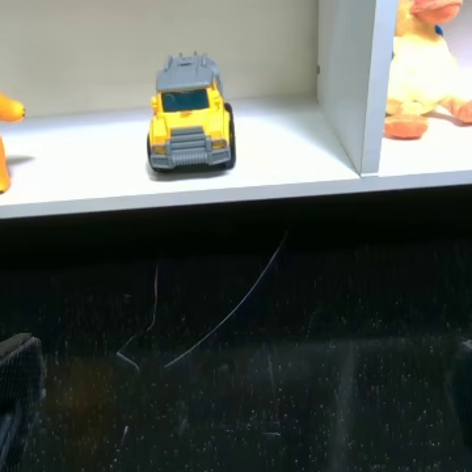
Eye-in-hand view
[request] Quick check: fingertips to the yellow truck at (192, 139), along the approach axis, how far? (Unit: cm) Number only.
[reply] 23.0
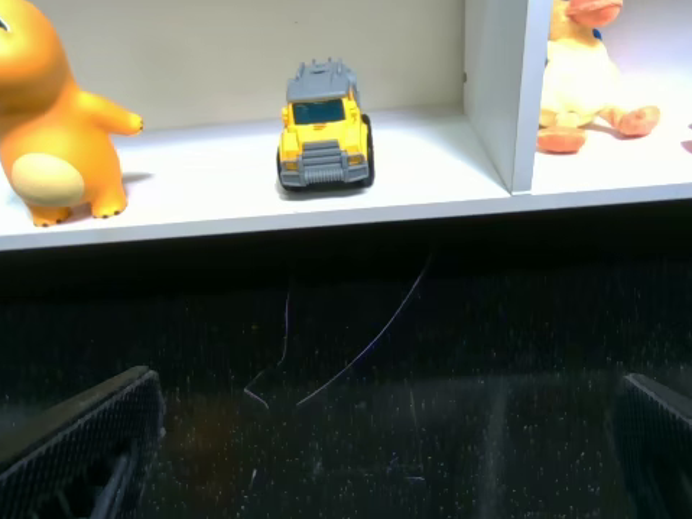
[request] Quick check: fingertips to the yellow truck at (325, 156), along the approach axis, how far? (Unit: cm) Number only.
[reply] 23.0
